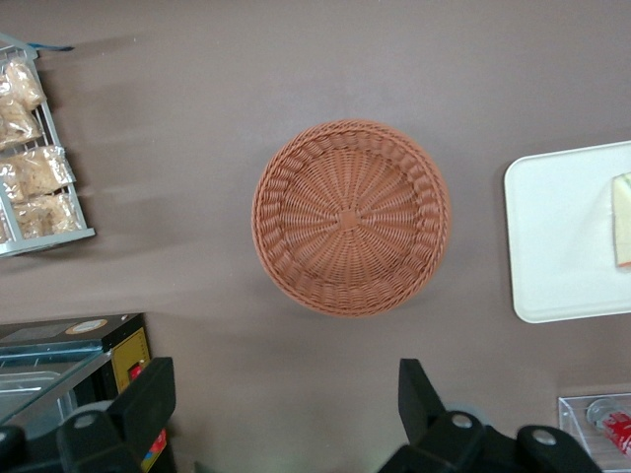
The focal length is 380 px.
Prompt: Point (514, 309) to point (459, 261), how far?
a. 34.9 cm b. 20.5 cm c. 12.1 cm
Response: c

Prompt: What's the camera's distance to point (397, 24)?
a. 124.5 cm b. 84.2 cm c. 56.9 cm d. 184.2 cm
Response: c

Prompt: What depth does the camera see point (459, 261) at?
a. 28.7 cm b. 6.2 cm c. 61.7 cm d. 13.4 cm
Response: c

